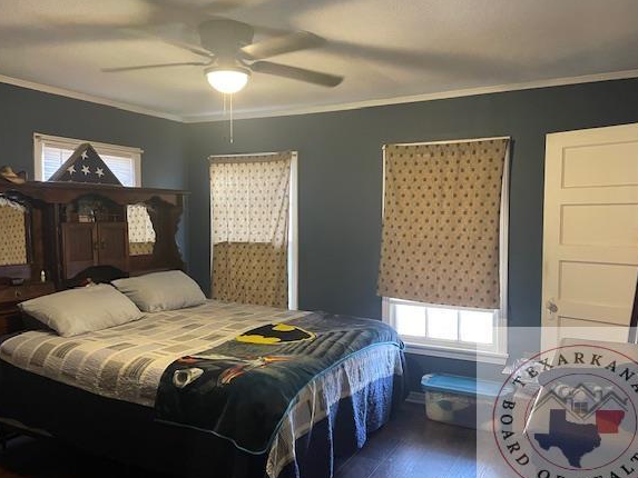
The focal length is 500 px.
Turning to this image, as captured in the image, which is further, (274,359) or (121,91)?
(121,91)

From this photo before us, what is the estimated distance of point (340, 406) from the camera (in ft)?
9.20

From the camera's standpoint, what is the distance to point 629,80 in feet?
10.7

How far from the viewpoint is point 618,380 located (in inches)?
52.0

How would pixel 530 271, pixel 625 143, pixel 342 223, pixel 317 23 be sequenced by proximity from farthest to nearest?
pixel 342 223 → pixel 530 271 → pixel 625 143 → pixel 317 23

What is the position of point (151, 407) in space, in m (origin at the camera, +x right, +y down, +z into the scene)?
(-0.83, 0.84, 2.51)

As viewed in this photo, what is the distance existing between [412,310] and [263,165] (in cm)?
189

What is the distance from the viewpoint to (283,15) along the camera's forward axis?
237cm

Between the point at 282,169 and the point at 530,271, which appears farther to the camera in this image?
the point at 282,169

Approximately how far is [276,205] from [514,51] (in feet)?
7.98

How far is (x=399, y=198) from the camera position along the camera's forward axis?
407cm

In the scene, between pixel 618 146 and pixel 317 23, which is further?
pixel 618 146

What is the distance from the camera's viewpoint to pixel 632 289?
9.69 feet

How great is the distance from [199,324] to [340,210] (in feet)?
5.26

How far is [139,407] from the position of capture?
2.55m

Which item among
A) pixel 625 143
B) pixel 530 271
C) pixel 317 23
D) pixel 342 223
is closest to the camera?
pixel 317 23

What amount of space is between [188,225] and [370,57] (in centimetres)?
285

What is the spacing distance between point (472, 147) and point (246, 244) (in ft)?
7.32

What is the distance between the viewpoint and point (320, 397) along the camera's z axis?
8.50ft

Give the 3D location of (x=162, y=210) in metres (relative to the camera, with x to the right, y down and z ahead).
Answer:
(-1.42, -0.26, 4.58)

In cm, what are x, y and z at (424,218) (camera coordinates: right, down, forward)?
(83, -16, 395)

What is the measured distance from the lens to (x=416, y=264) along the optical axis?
13.1 feet

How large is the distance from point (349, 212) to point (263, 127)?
1.19 m
